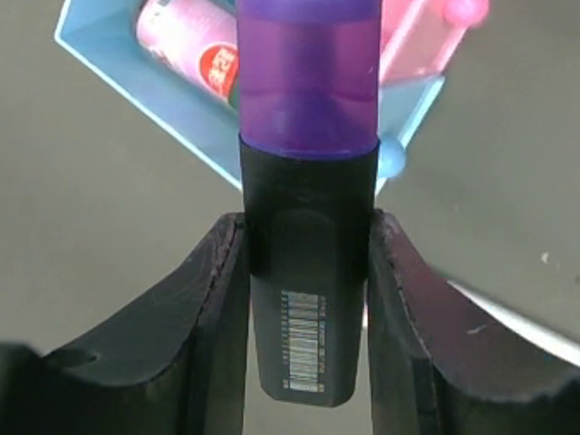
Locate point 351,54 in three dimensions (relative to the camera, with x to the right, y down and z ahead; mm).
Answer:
(10, -27, 110)

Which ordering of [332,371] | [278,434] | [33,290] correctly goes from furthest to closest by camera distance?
[33,290] > [278,434] > [332,371]

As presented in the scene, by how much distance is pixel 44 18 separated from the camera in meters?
0.432

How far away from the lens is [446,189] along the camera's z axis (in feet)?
1.060

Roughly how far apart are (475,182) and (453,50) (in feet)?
0.205

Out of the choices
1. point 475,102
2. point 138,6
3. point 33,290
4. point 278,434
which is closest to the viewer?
point 475,102

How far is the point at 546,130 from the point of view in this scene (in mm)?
295

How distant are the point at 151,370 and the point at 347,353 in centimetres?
9.1

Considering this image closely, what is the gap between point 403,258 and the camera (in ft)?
0.375

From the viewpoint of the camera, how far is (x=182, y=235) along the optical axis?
41.2cm

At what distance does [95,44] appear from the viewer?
340 mm

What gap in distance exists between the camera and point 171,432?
0.064 meters

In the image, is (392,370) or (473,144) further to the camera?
(473,144)

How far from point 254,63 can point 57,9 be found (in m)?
0.359

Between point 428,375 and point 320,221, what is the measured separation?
6.6 centimetres

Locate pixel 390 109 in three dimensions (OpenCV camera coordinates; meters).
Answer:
(0.042, -0.045, 0.276)

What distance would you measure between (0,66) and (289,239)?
1.314ft

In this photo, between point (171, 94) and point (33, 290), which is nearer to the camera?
point (171, 94)

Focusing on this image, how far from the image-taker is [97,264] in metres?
0.453

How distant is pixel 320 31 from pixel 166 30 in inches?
9.29

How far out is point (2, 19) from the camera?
1.484 ft

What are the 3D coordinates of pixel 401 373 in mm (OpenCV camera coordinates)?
(12, 17, 77)
